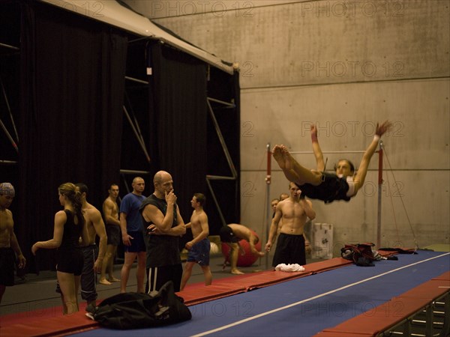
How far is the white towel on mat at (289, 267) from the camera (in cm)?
741.8
